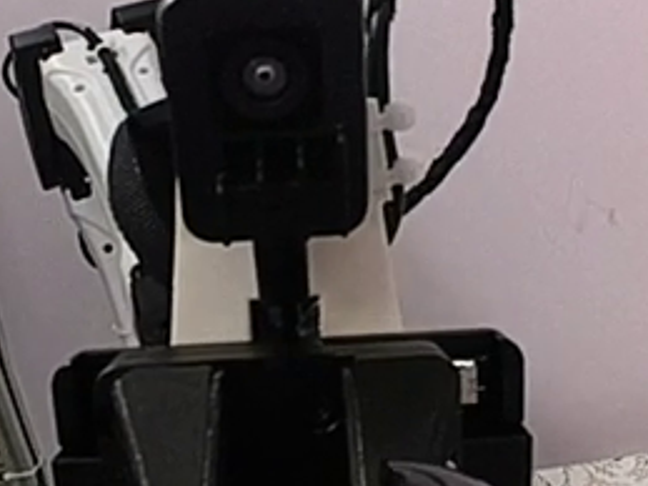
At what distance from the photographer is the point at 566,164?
0.711 meters

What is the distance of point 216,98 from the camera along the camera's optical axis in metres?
0.149

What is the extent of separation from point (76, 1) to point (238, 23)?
1.976ft

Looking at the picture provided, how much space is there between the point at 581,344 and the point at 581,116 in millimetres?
207

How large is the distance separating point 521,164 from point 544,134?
32mm

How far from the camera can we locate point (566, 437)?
30.58 inches

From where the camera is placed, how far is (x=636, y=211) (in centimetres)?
71.8

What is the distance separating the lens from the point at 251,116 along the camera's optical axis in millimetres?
150

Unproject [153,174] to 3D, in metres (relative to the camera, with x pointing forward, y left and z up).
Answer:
(0.249, 0.050, 0.021)

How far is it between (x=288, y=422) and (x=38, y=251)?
64.3cm

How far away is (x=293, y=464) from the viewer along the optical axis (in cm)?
16.3

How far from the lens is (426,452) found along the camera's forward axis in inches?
5.28

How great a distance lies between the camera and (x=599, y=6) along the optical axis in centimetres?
66.8

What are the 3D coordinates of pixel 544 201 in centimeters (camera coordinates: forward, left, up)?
(72.1, -18.9, 3.7)

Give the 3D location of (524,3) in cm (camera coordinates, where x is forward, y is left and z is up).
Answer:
(67.3, -16.4, 19.8)

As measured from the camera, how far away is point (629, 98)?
0.691 meters
